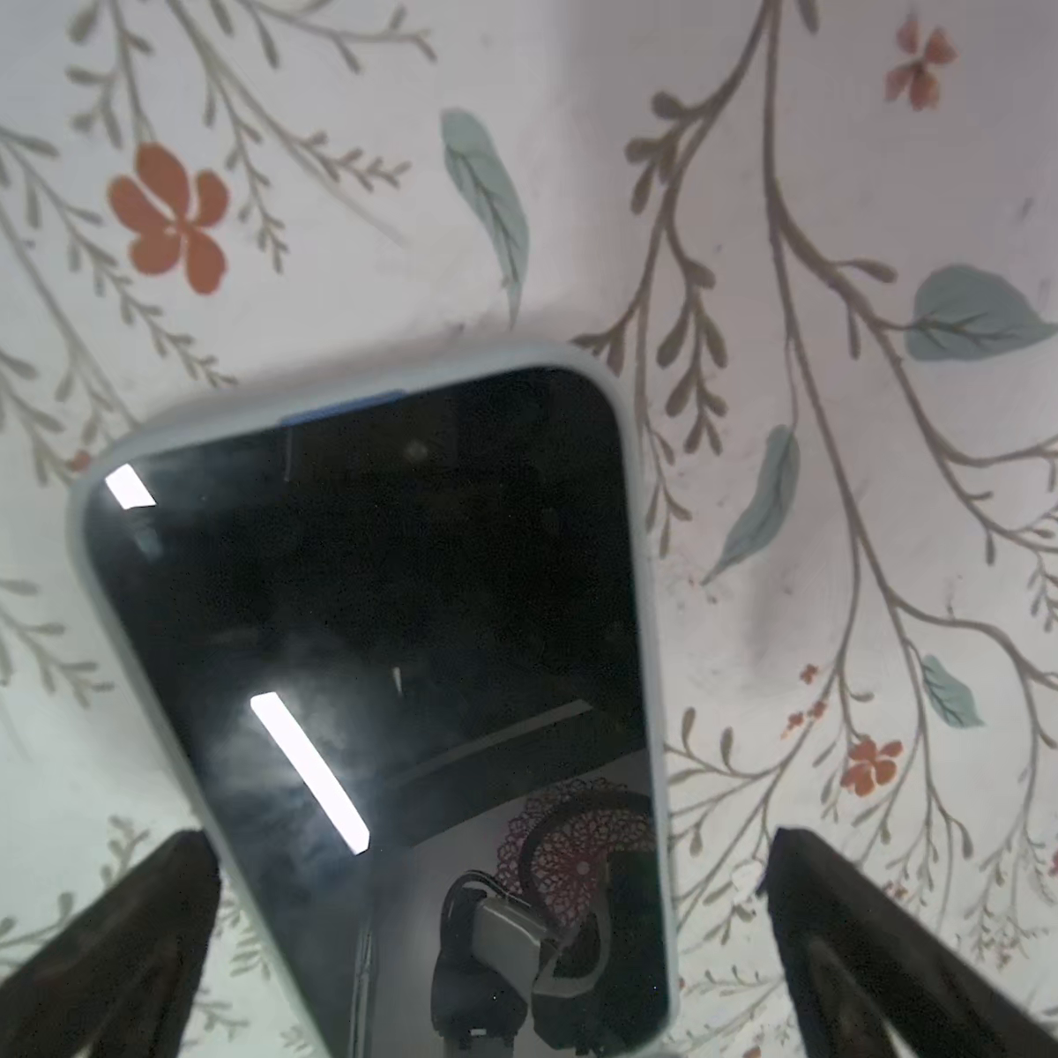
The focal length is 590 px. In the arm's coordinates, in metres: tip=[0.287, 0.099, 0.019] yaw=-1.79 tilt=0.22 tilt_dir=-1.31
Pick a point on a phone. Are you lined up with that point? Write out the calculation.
Phone: pixel (358, 560)
Spot straight below the gripper: (471, 790)
Offset right in the image ≈ -0.017 m
Offset up in the image ≈ 0.044 m
Image right, in the arm's axes = (cos(yaw), sin(yaw)) = (cos(-1.79), sin(-1.79)) = (-0.217, -0.976)
Image up, in the arm's axes = (-sin(yaw), cos(yaw)) = (0.976, -0.217)
Move = offset right × image right + offset up × image up = -0.017 × (-0.217, -0.976) + 0.044 × (0.976, -0.217) = (0.047, 0.007) m
New position = tip + move = (0.287, 0.099) + (0.047, 0.007) = (0.334, 0.106) m
Distance to move = √(0.047² + 0.007²) = 0.048 m
Lined up (within 0.02 m)? 0.048 ≥ 0.02, so no
